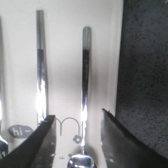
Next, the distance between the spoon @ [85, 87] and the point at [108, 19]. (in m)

Approximately 0.079m.

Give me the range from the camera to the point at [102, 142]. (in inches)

Approximately 4.7in.

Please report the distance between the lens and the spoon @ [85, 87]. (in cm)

Approximately 20.1cm.

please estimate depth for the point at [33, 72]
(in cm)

Approximately 19.9cm.

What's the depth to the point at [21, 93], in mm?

Approximately 204mm.

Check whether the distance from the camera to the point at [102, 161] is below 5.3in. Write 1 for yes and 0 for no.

0

